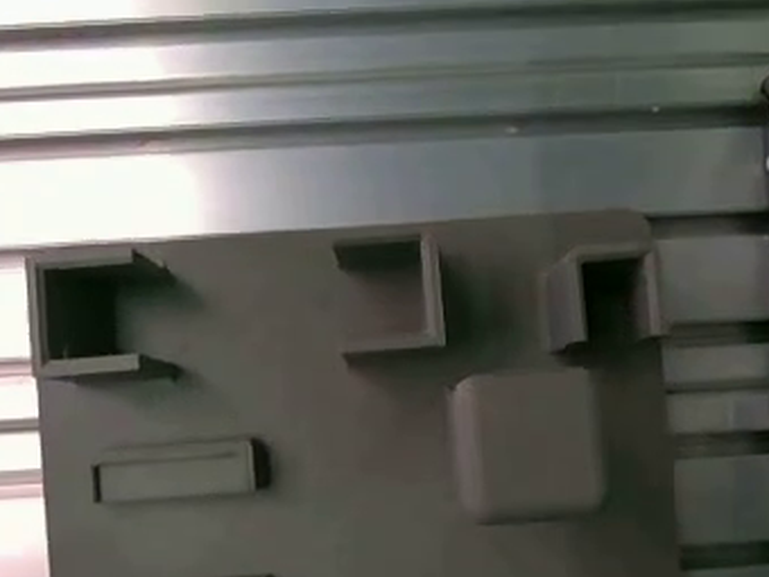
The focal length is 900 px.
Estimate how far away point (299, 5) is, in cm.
32.1
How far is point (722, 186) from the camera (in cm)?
32.3
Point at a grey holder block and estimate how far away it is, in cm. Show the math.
Location: (75, 286)
Edges: (98, 250), (105, 379)
Size in the image = √((105 − 98)² + (379 − 250)²) = 129 px
Physical size ≈ 3.9 cm
Depth = focal length × physical size / size in the image = 900 × 3.9 / 129 = 27.2 cm
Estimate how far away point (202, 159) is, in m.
0.318
